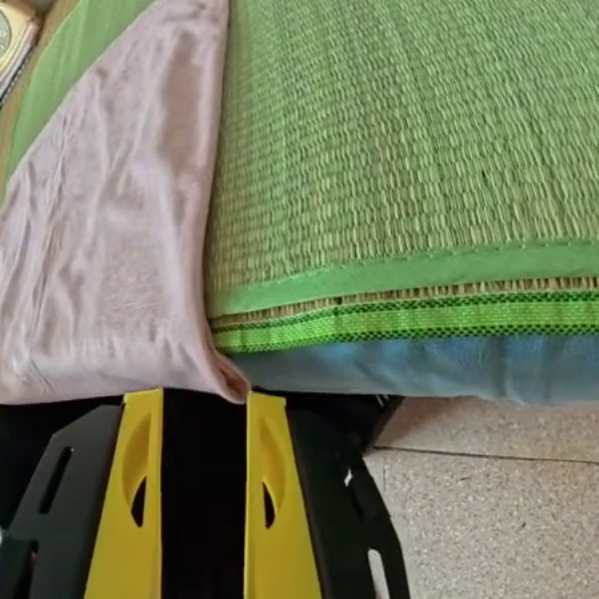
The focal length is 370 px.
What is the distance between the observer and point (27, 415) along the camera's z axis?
1.289ft

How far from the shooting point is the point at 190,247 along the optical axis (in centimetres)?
21.8

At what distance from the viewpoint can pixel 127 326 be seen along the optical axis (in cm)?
25.6

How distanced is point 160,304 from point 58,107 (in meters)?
0.54

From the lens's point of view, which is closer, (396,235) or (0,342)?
(396,235)

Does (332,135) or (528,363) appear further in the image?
(332,135)

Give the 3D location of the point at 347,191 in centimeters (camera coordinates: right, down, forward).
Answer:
(2.4, -5.2, 18.3)

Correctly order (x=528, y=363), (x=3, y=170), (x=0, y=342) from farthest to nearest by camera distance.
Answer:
(x=3, y=170) → (x=0, y=342) → (x=528, y=363)

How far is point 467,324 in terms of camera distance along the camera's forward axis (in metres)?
0.14

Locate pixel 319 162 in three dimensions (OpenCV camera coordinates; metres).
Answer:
(0.012, -0.072, 0.197)

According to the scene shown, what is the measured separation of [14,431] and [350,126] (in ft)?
1.70

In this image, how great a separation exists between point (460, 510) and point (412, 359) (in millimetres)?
600

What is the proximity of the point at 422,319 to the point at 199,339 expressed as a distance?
0.12 meters

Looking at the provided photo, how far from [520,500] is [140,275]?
0.68m

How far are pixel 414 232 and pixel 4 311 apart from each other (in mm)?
571

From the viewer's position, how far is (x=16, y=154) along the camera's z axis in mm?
635

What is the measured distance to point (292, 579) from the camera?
57mm

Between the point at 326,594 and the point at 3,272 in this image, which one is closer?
the point at 326,594

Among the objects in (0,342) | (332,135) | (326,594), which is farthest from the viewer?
(0,342)

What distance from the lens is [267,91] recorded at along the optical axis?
0.24 metres

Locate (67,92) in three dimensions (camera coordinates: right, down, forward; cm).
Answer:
(-34.5, -36.8, 50.7)

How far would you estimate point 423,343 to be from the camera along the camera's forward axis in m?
0.16

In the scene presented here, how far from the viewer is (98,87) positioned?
40.3 centimetres
